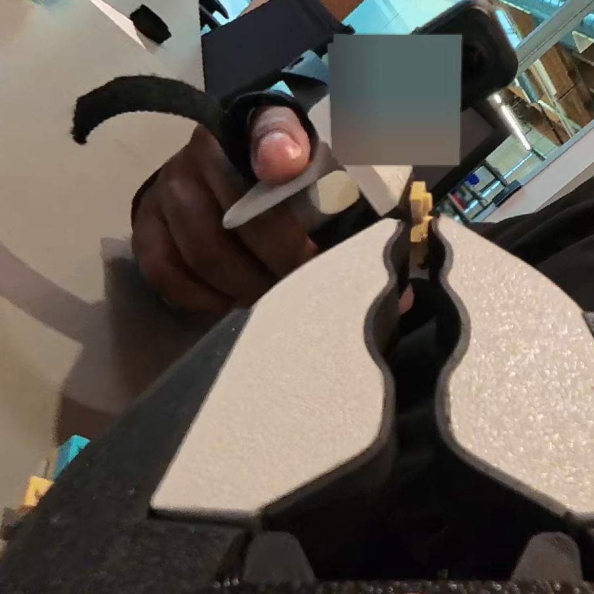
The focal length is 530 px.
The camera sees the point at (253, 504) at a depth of 6.8 centimeters.
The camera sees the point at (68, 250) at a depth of 24.9 centimeters.
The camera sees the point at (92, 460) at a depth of 7.8 centimeters.
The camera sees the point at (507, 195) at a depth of 235.5 centimeters.
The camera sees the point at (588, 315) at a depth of 8.5 centimeters.
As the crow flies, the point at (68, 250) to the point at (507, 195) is 243.1 centimeters.
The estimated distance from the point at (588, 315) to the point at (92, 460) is 7.9 centimeters.
